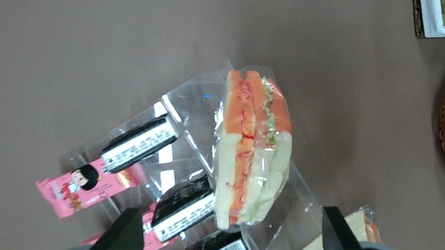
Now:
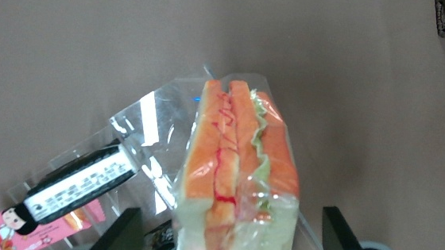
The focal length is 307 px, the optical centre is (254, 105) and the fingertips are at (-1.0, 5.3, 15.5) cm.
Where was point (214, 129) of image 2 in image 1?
[239, 100]
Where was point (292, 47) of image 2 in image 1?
[293, 45]
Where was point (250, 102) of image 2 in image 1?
[261, 85]
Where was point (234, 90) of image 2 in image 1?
[249, 77]
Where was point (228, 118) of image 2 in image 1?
[247, 94]
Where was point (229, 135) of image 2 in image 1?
[248, 104]
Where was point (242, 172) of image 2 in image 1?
[257, 122]
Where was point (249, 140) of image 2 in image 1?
[261, 106]
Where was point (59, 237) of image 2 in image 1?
[113, 193]
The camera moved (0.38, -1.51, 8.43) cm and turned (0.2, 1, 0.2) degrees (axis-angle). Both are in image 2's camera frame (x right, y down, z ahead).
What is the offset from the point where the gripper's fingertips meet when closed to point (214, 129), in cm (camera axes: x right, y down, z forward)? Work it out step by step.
Match in image 1: (239, 100)
Lens distortion: small
With the camera's turn undone = (239, 100) rotated by (-0.2, -1, -0.2) degrees = (234, 101)
Disparity in y = 101 - 129 = -28 px
Pixels from centre = 101 - 105 = -4 px
Depth = (focal length * move down - pixels from centre * move ahead) / disparity = (307 * (-1.51) - (-4) * 8.43) / (-28) = (-463.57 - (-33.72)) / (-28) = -429.85 / (-28) = 15.4 cm
Right of the camera = (x - centre x) * depth / focal length = (214 - 254) * 15.4 / 307 = -2.0 cm
Down from the camera = (y - centre y) * depth / focal length = (129 - 105) * 15.4 / 307 = 1.2 cm
Offset = (right, down, depth) - fingertips = (-2.0, 1.2, 15.4) - (-1.0, 5.3, 15.5) = (-1.0, -4.1, -0.1) cm
Is that point where the fingertips would close? no
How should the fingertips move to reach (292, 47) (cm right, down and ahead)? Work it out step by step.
Match in image 1: (293, 45)
Lens distortion: small
With the camera's turn undone = (293, 45) rotated by (-0.2, -1, -0.2) degrees = (287, 46)
Disparity in x = 287 - 292 = -5 px, too small to triangulate
Depth by eye ~ 37.3 cm
Right of the camera = (x - centre x) * depth / focal length = (292 - 254) * 37.3 / 307 = 4.6 cm
Down from the camera = (y - centre y) * depth / focal length = (47 - 105) * 37.3 / 307 = -7.0 cm
Offset = (right, down, depth) - fingertips = (4.6, -7.0, 37.3) - (-1.0, 5.3, 15.5) = (5.6, -12.3, 21.8) cm
Is that point where the fingertips would close? no
